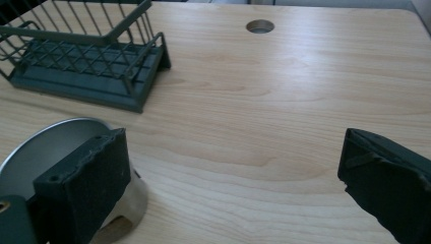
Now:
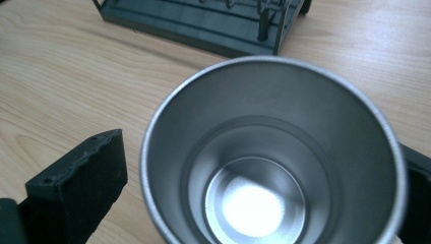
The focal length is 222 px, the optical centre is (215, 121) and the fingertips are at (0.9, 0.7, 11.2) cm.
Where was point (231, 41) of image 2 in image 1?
[110, 96]
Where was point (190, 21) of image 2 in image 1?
[81, 84]
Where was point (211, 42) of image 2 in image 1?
[97, 98]
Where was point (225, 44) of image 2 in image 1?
[106, 98]
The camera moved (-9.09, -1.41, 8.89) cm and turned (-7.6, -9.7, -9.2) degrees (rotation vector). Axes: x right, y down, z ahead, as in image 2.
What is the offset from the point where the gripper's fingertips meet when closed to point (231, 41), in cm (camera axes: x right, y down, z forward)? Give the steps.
Match in image 1: (110, 96)
Lens distortion: small
Corrected for the turn = (110, 96) rotated by (7.6, 9.7, 9.2) degrees = (158, 55)
Shift in x = 158 − 231 = -73 px
Pixels from centre = 158 − 215 = -57 px
Depth = (focal length × move right − pixels from centre × move ahead) / shift = (222 × (-9.09) − (-57) × 8.89) / (-73) = (-2017.98 − (-506.73)) / (-73) = -1511.25 / (-73) = 20.7 cm
Right of the camera = (x − centre x) × depth / focal length = (231 − 215) × 20.7 / 222 = 1.5 cm
Down from the camera = (y − centre y) × depth / focal length = (41 − 121) × 20.7 / 222 = -7.5 cm
From the fingertips = (right, down, depth) − fingertips = (1.5, -7.5, 20.7) − (0.9, 0.7, 11.2) = (0.6, -8.2, 9.5) cm
If I closed now, would that point be between the fingertips? no
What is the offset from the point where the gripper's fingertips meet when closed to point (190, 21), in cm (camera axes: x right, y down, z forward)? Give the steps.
Match in image 1: (81, 84)
Lens distortion: small
Corrected for the turn = (81, 84) rotated by (7.6, 9.7, 9.2) degrees = (133, 40)
Shift in x = 133 − 190 = -57 px
Pixels from centre = 133 − 215 = -82 px
Depth = (focal length × move right − pixels from centre × move ahead) / shift = (222 × (-9.09) − (-82) × 8.89) / (-57) = (-2017.98 − (-728.98)) / (-57) = -1289 / (-57) = 22.6 cm
Right of the camera = (x − centre x) × depth / focal length = (190 − 215) × 22.6 / 222 = -2.5 cm
Down from the camera = (y − centre y) × depth / focal length = (21 − 121) × 22.6 / 222 = -10.2 cm
From the fingertips = (right, down, depth) − fingertips = (-2.5, -10.2, 22.6) − (0.9, 0.7, 11.2) = (-3.4, -10.9, 11.4) cm
If I closed now, would that point be between the fingertips? no
